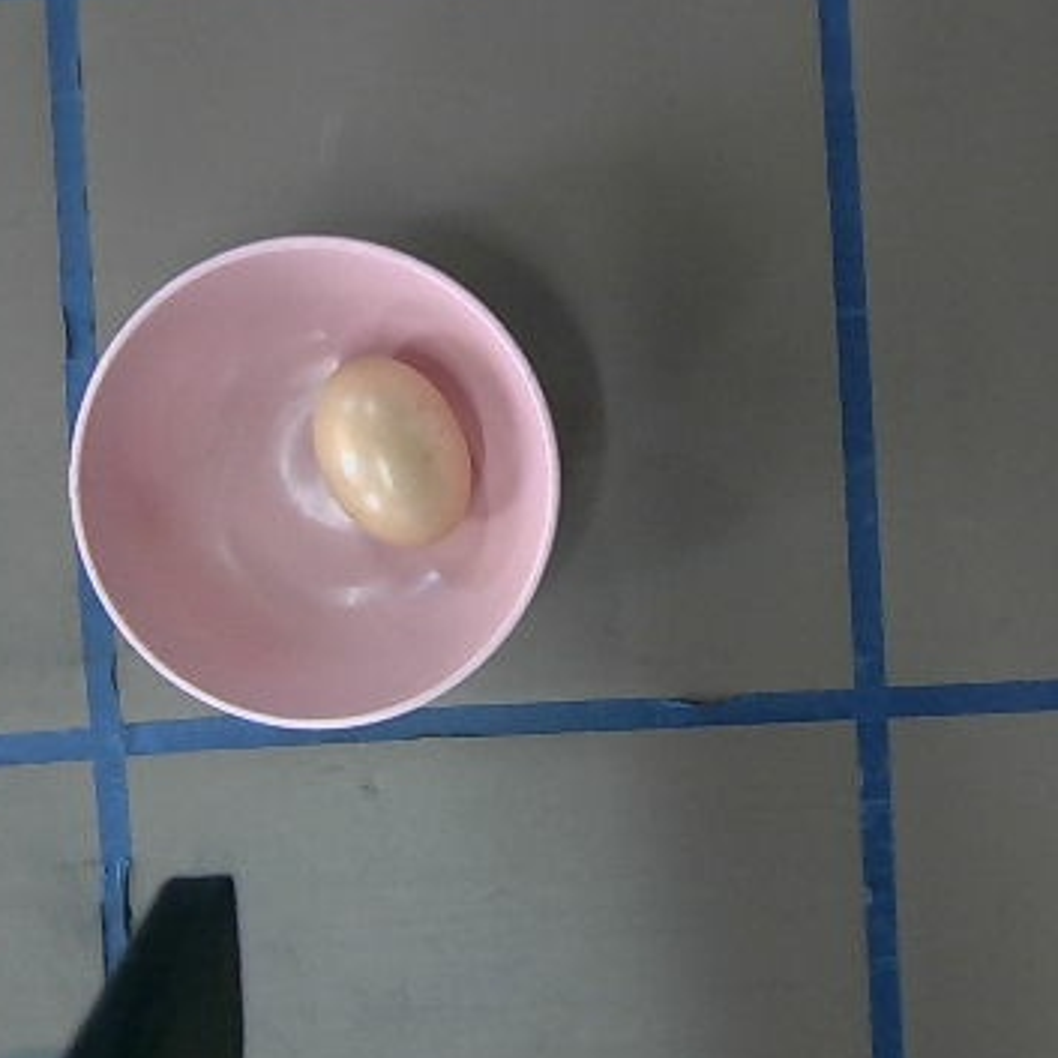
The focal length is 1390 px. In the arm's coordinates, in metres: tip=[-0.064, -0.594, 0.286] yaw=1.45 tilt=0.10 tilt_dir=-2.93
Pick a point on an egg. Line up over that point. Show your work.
Egg: pixel (394, 454)
Spot straight below the gripper: (615, 583)
Gap right in the image ≈ -0.063 m
Gap up in the image ≈ 0.043 m
Image right, in the arm's axes = (cos(yaw), sin(yaw)) = (cos(1.45), sin(1.45)) = (0.121, 0.993)
Image up, in the arm's axes = (-sin(yaw), cos(yaw)) = (-0.993, 0.121)
Move = gap right × image right + gap up × image up = -0.063 × (0.121, 0.993) + 0.043 × (-0.993, 0.121) = (-0.050, -0.057) m
New position = tip + move = (-0.064, -0.594) + (-0.050, -0.057) = (-0.114, -0.651) m
Distance to move = √((-0.050)² + (-0.057)²) = 0.076 m
Lined up before the move (within 0.02 m)? 0.076 ≥ 0.02, so no
